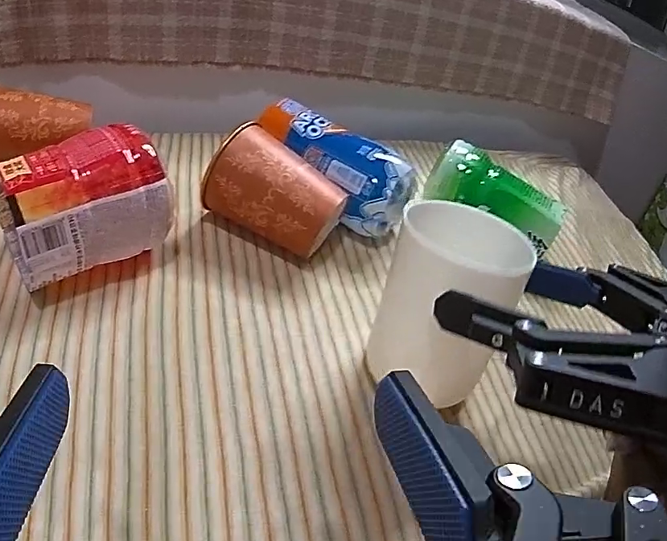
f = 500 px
the point at (368, 273) camera distance: 35 centimeters
farther object (the point at (419, 88) | the point at (80, 499)): the point at (419, 88)
proximity winner the point at (364, 161) vs the point at (200, 167): the point at (364, 161)
the point at (71, 473) depth value: 19 centimeters
d(the point at (364, 161), the point at (93, 32)): 25 centimeters
